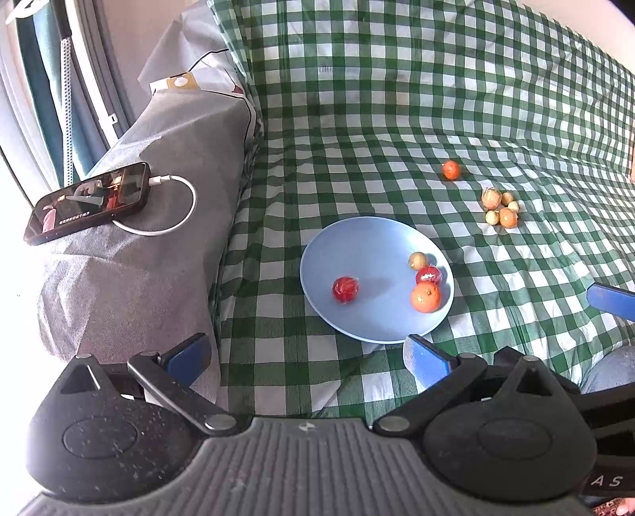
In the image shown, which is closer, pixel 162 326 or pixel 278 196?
pixel 162 326

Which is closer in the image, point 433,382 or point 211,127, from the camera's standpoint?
point 433,382

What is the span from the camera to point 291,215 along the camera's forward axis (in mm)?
450

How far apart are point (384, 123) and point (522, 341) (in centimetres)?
54.1

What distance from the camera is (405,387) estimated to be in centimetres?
28.4

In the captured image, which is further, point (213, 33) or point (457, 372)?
point (213, 33)

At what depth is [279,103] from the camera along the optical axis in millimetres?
580

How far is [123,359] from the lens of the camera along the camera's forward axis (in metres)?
0.181

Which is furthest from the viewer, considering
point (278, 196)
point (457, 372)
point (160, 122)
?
point (278, 196)

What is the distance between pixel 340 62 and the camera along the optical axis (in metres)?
0.526

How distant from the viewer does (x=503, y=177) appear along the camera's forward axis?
1.703ft

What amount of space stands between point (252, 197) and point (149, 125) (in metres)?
0.208

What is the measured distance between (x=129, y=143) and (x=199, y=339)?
0.332m

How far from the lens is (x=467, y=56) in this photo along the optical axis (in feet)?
1.629

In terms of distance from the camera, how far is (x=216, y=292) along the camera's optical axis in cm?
35.1

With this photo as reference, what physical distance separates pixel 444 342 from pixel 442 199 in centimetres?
27.4

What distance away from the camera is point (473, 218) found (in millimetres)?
446

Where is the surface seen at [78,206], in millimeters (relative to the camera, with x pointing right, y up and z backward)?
(-230, 58, -224)

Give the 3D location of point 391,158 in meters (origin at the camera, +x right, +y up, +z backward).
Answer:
(0.165, 0.213, -0.550)

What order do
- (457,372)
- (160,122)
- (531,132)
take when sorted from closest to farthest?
(457,372) < (160,122) < (531,132)

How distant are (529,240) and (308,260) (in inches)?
15.39

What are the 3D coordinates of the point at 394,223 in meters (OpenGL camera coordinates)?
(0.120, 0.059, -0.405)

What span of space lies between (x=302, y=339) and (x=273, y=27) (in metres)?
0.612
